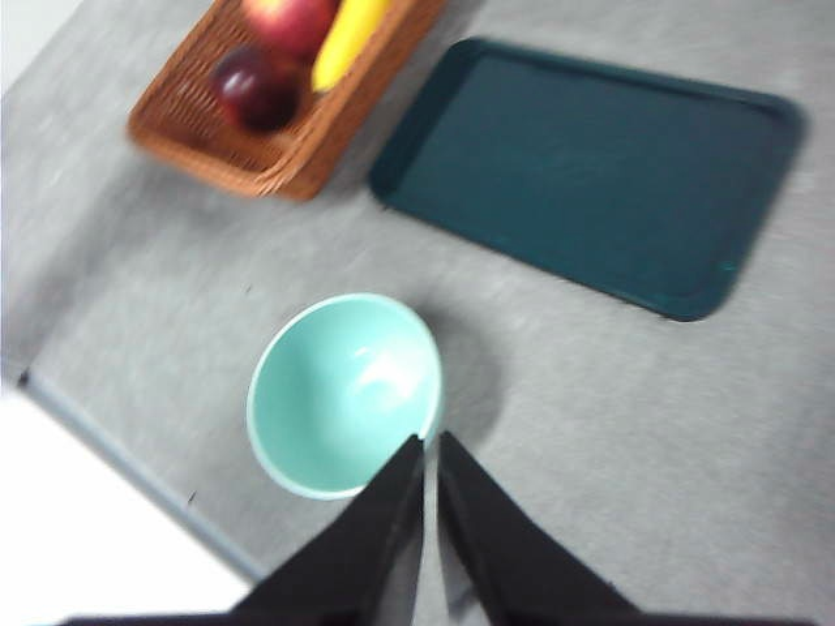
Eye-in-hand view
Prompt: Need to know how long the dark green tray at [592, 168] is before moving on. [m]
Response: 0.270m

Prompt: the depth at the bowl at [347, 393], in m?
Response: 0.393m

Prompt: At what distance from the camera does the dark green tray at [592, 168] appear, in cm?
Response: 39.8cm

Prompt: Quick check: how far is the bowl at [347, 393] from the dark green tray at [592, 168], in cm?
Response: 22.4cm

